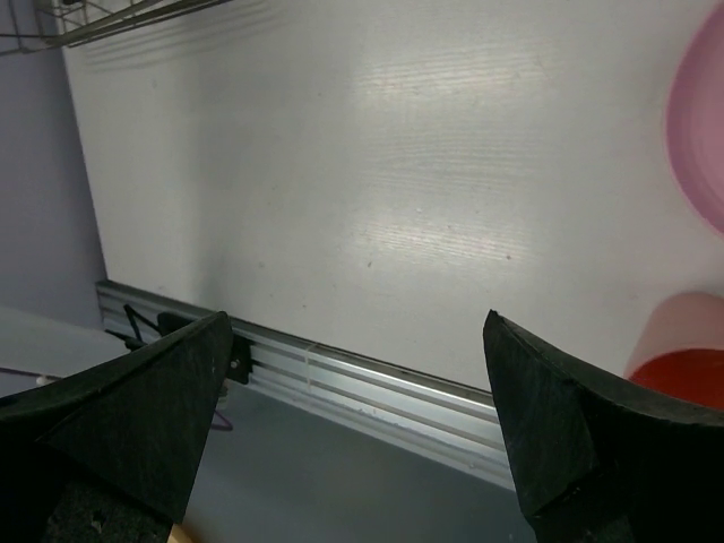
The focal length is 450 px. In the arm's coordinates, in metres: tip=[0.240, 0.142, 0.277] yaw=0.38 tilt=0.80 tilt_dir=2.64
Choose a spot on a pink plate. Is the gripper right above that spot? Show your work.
Pink plate: pixel (695, 113)
Spot straight below the gripper: (546, 214)
Error right in the image: about 0.087 m
Error up in the image: about 0.076 m
Image right, in the arm's axes = (cos(yaw), sin(yaw)) = (cos(0.38), sin(0.38)) = (0.929, 0.371)
Image up, in the arm's axes = (-sin(yaw), cos(yaw)) = (-0.371, 0.929)
Move = error right * image right + error up * image up = 0.087 * (0.929, 0.371) + 0.076 * (-0.371, 0.929) = (0.053, 0.103) m
Goal = tip + move = (0.240, 0.142) + (0.053, 0.103) = (0.293, 0.245) m
Distance to move = sqrt(0.053^2 + 0.103^2) = 0.116 m
Lined up (within 0.02 m)? 0.116 >= 0.02, so no
